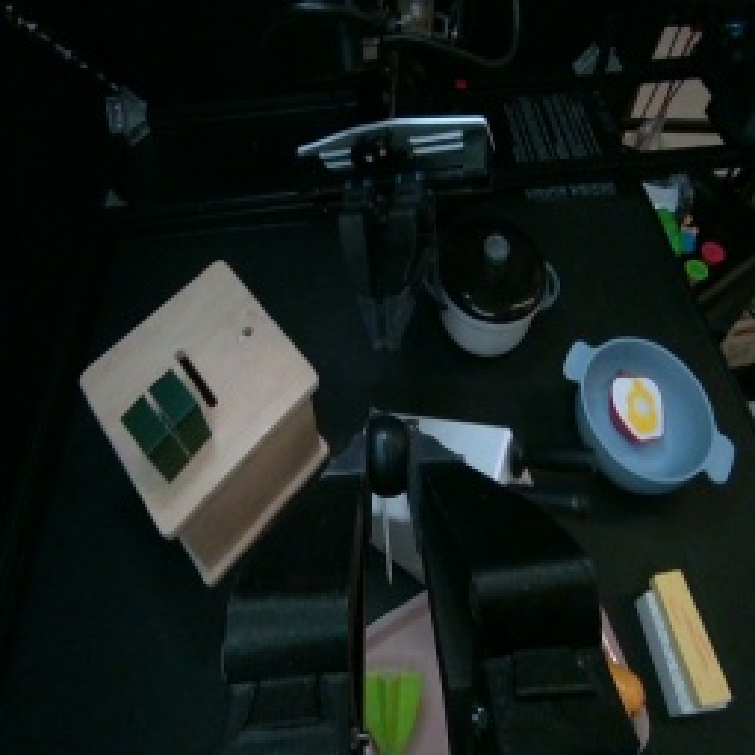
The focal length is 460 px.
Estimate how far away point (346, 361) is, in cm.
52.1
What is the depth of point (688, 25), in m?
0.724
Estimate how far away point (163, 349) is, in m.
0.397
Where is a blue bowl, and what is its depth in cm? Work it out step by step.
Location: (691, 443)
Opposite edges: (579, 430), (705, 399)
Size in pixels = sqrt((705 - 579)^2 + (430 - 399)^2) = 130 px
Actual size ≈ 12.2 cm
Distance from the camera = focal length * actual size / size in pixels = 460 * 12.2 / 130 = 43.2 cm
